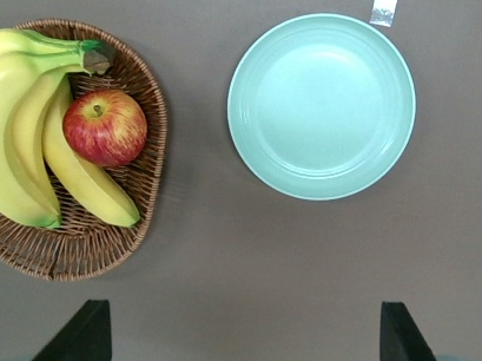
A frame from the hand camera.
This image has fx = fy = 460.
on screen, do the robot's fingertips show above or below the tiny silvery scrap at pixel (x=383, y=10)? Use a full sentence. In the frame, the robot's fingertips are below the tiny silvery scrap at pixel (x=383, y=10).
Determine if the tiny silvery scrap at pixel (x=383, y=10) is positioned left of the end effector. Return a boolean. False
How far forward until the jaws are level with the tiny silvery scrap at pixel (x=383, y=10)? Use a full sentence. Along the tool axis, the tiny silvery scrap at pixel (x=383, y=10) sits beyond the tool tip by 13.2 inches.
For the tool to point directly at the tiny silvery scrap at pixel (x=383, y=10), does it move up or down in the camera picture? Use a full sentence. In the camera picture, the jaws need to travel toward the tiny silvery scrap at pixel (x=383, y=10) by going up.
